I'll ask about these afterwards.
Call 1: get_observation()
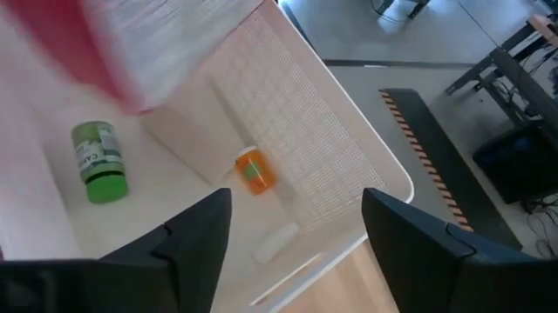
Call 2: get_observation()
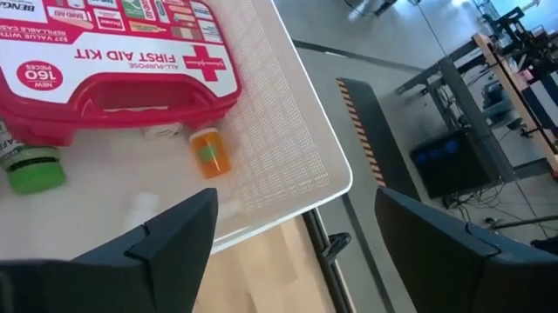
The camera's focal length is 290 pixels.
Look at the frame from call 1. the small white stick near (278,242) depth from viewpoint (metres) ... 0.413
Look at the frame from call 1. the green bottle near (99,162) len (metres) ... 0.105
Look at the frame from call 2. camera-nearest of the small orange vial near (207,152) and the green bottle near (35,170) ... green bottle
